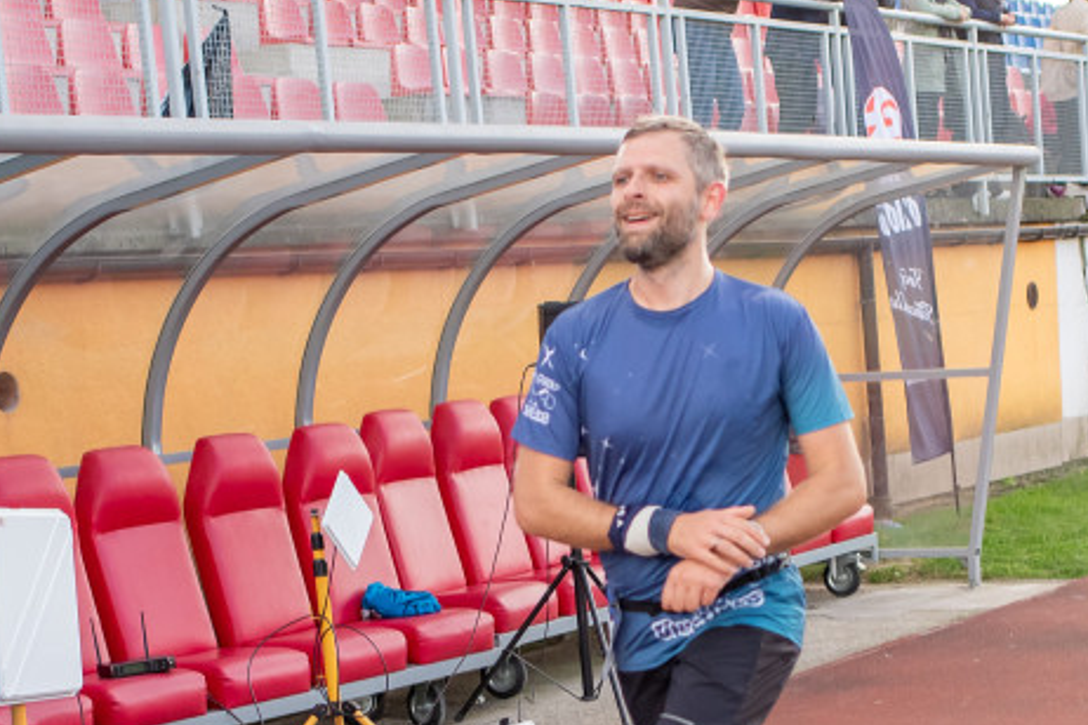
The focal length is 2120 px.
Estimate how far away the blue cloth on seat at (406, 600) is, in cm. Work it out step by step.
Endpoints: (362, 596), (440, 610)
Real size ≈ 38.3 cm
Size in the image = sqrt((440 - 362)^2 + (610 - 596)^2) = 79 px
Distance from the camera = focal length * real size / size in the image = 2120 * 38.3 / 79 = 1027.8 cm
